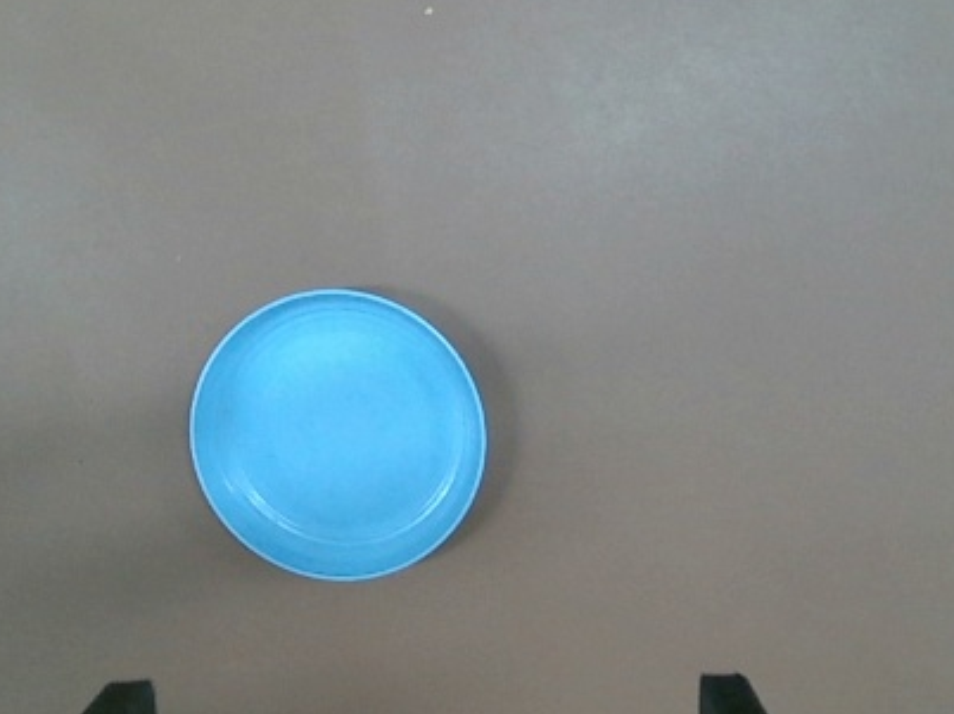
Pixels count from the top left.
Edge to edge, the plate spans 20 cm.
